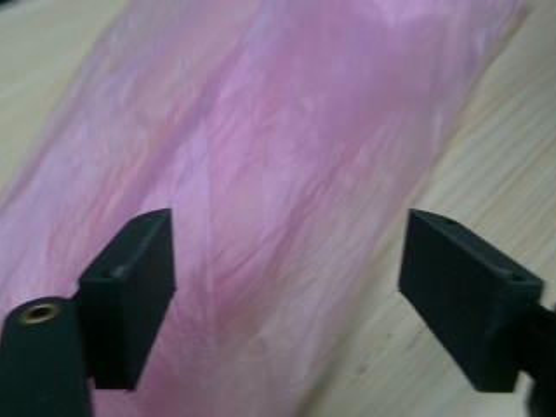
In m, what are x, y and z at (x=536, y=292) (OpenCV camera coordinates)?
(0.045, 0.015, 0.068)

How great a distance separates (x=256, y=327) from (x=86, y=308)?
6.9 centimetres

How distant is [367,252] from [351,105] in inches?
3.21

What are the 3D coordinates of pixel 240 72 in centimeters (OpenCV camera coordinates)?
(-2.1, -7.4, 20.4)

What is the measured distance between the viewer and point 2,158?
0.562ft

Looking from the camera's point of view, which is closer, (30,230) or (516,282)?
(516,282)

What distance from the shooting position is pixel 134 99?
193 millimetres

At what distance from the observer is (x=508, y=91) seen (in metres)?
0.192

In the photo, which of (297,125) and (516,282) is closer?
(516,282)

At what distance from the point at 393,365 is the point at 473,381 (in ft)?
0.154

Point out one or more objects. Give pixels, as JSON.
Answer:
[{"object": "pink film", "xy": [252, 174]}]

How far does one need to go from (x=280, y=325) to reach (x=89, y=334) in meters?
0.070

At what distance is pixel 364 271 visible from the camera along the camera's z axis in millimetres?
137

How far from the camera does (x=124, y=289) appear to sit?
6.6cm

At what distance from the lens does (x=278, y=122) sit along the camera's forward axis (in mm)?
182

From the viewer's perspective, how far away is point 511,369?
0.072 metres

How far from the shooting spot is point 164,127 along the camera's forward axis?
0.595 ft
